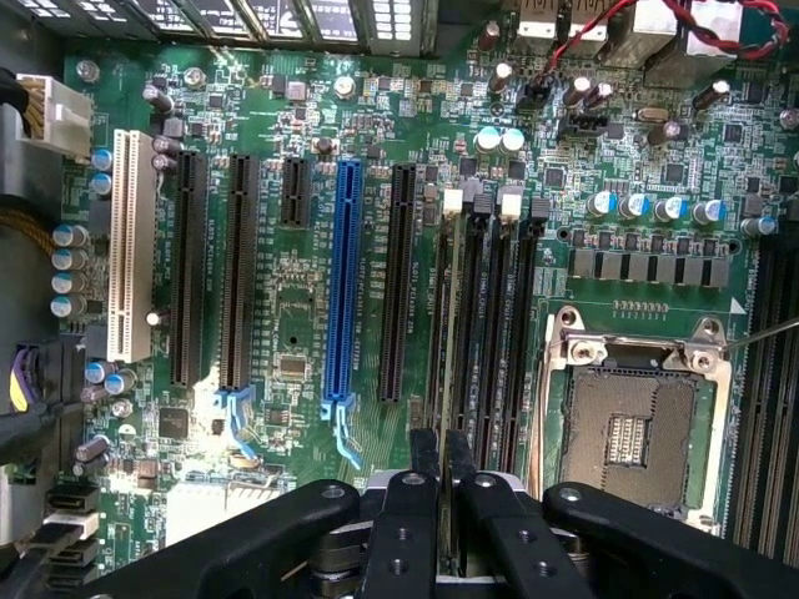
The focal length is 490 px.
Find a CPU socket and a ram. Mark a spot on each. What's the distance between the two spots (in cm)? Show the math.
CPU socket: pixel (631, 436), depth ~ 19.3 cm
Ram: pixel (450, 301), depth ~ 18.8 cm
Offset across the image ~ 9.0 cm
Depth offset = 19.3 - 18.8 = 0.5 cm
Total distance = sqrt(offset across the image**2 + depth offset**2) = sqrt(9.0**2 + 0.5**2) = 9.0 cm
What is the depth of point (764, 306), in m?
0.19
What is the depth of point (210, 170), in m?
0.19
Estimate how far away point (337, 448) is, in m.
0.20
